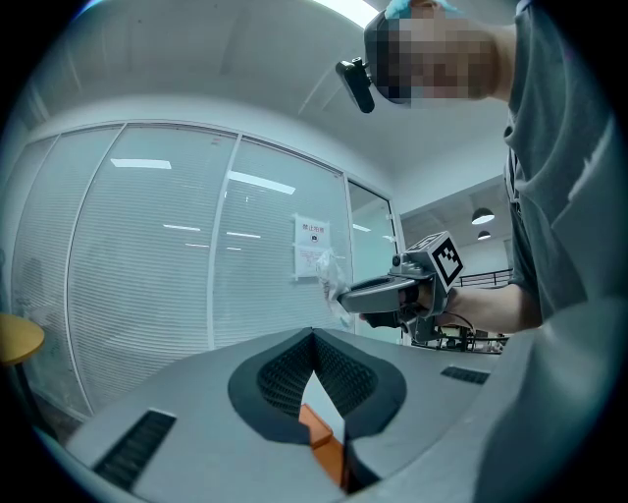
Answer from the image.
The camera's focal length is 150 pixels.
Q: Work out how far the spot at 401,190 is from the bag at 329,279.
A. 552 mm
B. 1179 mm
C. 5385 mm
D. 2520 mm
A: D. 2520 mm
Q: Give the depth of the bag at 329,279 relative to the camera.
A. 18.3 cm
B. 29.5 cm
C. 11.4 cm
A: A. 18.3 cm
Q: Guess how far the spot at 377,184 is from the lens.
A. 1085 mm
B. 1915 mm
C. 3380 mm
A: B. 1915 mm
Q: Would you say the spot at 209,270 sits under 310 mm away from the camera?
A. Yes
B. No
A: B. No
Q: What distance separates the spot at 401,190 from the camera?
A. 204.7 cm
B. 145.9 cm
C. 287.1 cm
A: A. 204.7 cm
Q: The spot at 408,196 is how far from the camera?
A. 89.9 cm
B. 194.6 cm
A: B. 194.6 cm
